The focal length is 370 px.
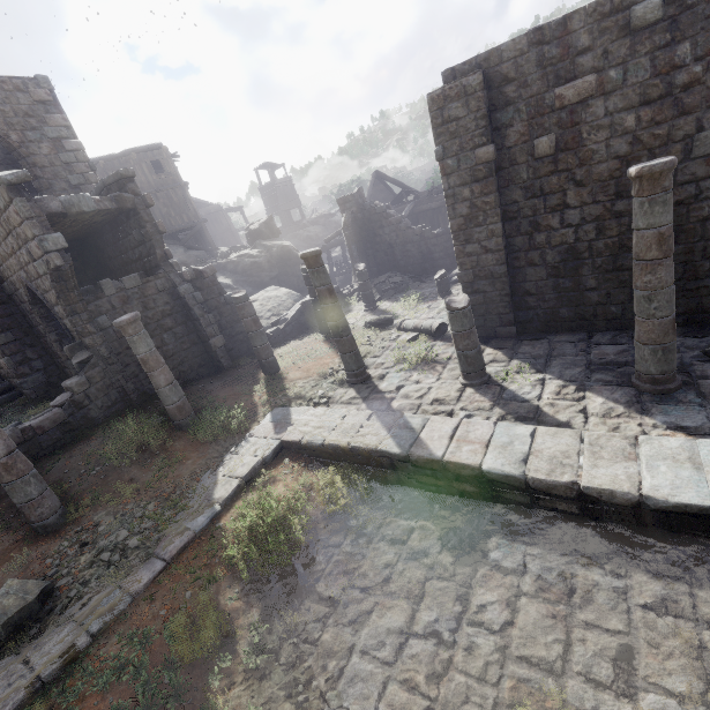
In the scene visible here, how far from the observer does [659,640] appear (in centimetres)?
385

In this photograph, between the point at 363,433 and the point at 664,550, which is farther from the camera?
the point at 363,433

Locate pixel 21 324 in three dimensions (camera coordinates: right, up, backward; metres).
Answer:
(-11.87, 1.06, -13.09)

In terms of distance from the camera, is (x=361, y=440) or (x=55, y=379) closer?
(x=361, y=440)

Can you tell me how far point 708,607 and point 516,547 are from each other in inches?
77.2

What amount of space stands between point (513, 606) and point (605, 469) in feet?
7.55

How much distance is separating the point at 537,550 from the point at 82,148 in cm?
1965

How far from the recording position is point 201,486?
805cm

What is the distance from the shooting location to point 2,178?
8423mm

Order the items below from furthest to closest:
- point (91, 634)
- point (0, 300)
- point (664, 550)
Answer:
point (0, 300) > point (91, 634) > point (664, 550)

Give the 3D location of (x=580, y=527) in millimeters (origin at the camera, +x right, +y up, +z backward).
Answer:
(3181, -2434, -5219)

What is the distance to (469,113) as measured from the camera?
8544 millimetres

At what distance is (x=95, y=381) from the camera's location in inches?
421

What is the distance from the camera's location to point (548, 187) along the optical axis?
878 cm

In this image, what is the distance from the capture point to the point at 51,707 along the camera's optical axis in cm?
481

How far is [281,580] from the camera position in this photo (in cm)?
589

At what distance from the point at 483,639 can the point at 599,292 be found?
329 inches

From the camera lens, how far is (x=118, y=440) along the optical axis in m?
9.51

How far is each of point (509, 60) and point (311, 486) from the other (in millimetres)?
10008

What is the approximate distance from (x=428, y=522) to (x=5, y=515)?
9.12 meters

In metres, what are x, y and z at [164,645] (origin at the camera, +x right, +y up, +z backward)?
(-2.74, -4.18, -5.25)

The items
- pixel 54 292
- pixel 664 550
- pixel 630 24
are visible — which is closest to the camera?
pixel 664 550

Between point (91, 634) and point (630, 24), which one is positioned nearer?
point (91, 634)
